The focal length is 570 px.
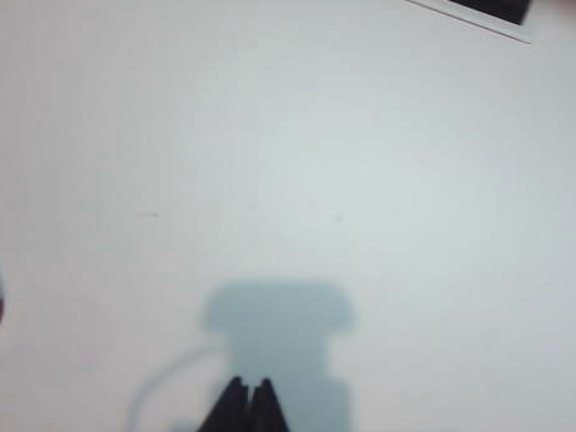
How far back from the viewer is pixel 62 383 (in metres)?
0.362

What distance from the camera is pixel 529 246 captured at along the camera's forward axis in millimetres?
388

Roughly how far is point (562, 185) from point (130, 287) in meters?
0.307

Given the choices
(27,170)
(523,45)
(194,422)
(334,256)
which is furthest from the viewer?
(523,45)

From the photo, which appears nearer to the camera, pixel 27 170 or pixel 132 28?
pixel 27 170

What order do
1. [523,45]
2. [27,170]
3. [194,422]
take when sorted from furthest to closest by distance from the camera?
[523,45]
[27,170]
[194,422]

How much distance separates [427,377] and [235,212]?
16.5 centimetres

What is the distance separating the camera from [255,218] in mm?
399

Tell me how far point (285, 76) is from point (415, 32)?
0.114 m

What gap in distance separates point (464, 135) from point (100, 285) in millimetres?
277

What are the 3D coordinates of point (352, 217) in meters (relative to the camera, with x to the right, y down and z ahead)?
(0.045, 0.001, 0.398)

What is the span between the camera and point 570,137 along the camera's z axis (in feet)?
1.373

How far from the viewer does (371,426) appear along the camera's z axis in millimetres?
349

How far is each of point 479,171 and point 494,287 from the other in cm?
8.5

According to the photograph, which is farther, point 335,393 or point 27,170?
point 27,170

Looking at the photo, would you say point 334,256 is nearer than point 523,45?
Yes

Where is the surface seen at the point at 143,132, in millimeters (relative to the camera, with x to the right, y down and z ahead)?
(-107, -62, 426)

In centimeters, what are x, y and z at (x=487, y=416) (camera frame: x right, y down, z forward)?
(11.9, 12.0, 34.9)

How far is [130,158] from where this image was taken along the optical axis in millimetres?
418

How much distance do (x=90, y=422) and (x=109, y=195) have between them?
0.481 ft

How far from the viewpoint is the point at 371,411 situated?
1.154ft

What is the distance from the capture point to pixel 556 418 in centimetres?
34.8

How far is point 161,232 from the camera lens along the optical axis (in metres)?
0.396
